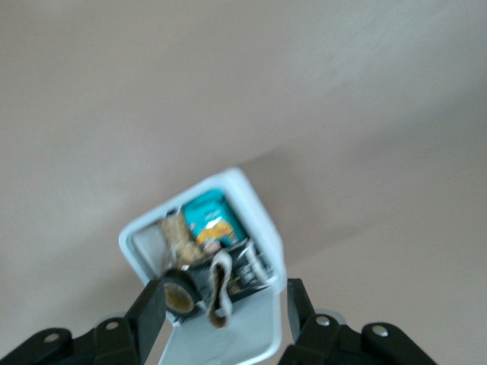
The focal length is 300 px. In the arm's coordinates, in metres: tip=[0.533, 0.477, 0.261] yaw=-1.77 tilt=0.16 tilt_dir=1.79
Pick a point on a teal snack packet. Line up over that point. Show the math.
Teal snack packet: pixel (215, 227)
Where the gripper would land: (263, 191)
Offset right in the picture ≈ -0.044 m
Offset up in the picture ≈ -0.018 m
Picture right, in the arm's axes = (cos(yaw), sin(yaw)) = (cos(-1.77), sin(-1.77)) = (-0.198, -0.980)
Picture up, in the arm's axes = (-sin(yaw), cos(yaw)) = (0.980, -0.198)
Move = offset right × picture right + offset up × picture up = -0.044 × (-0.198, -0.980) + (-0.018) × (0.980, -0.198) = (-0.009, 0.047) m
Goal = tip + move = (0.533, 0.477) + (-0.009, 0.047) = (0.524, 0.524) m
Distance to move = √((-0.009)² + 0.047²) = 0.048 m
Lined up before moving (within 0.02 m)? 0.048 ≥ 0.02, so no
